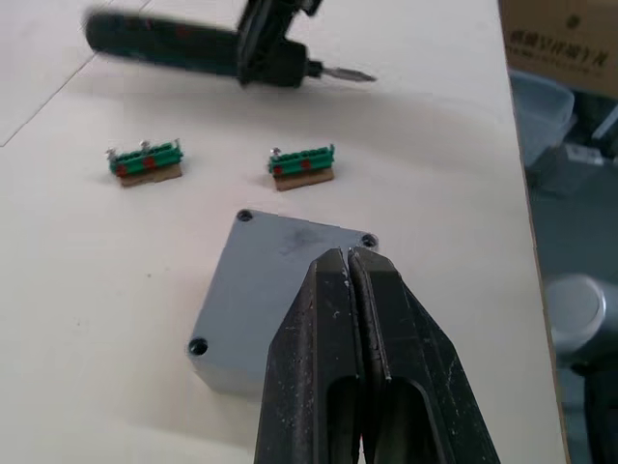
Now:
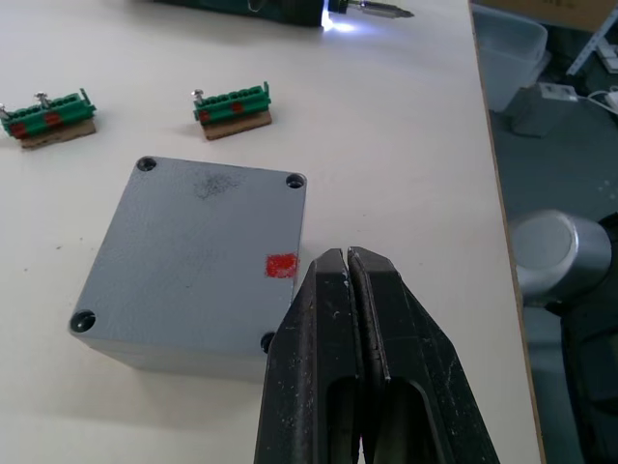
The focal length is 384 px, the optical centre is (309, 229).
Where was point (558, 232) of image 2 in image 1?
[585, 296]
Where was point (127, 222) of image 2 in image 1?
[232, 265]
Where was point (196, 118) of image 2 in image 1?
[269, 171]
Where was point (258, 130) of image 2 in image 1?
[322, 184]
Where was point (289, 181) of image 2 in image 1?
[363, 239]
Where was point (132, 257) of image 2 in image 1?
[236, 295]
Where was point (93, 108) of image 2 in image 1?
[181, 155]
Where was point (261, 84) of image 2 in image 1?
[327, 146]
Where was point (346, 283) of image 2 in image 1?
on the gripper
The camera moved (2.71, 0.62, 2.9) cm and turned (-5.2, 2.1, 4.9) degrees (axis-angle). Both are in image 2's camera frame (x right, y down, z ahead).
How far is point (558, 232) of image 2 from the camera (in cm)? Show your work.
In image 1: (585, 296)
Lens distortion: small
With the camera's turn undone = (585, 296) rotated by (5.2, -2.1, -4.9) degrees = (565, 237)
Parallax in x = 565 - 558 = 7 px, too small to triangulate
Depth ≈ 34.0 cm
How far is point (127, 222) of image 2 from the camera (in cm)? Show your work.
In image 1: (232, 265)
Lens distortion: small
With the camera's turn undone = (232, 265) rotated by (5.2, -2.1, -4.9) degrees = (220, 237)
Parallax in x = 220 - 127 = 93 px
Pixels from centre = 220 - 309 = -89 px
Depth = (focal length × move right - pixels from centre × move ahead) / parallax = (384 × 2.71 - (-89) × 2.9) / 93 = (1040.64 - (-258.1)) / 93 = 1298.74 / 93 = 14.0 cm
